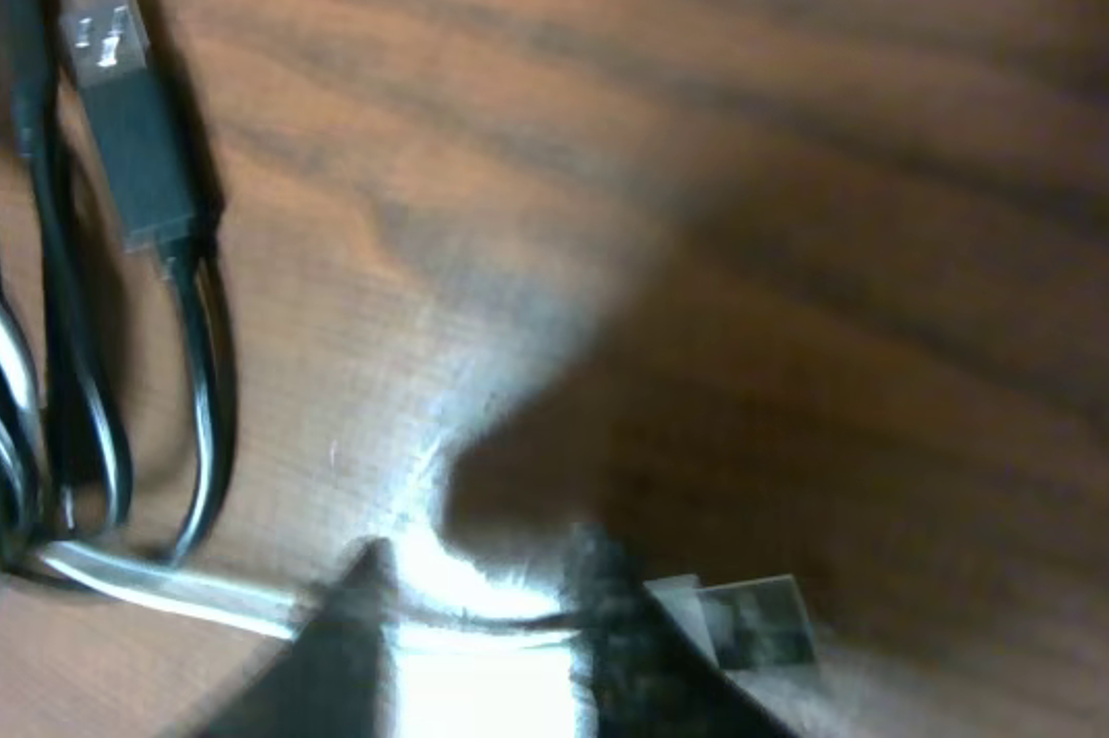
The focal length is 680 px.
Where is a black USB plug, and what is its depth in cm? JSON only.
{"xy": [135, 125], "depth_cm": 11.0}
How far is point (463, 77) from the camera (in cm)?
9.4
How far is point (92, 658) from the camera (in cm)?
14.8
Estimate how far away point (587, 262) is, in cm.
9.2
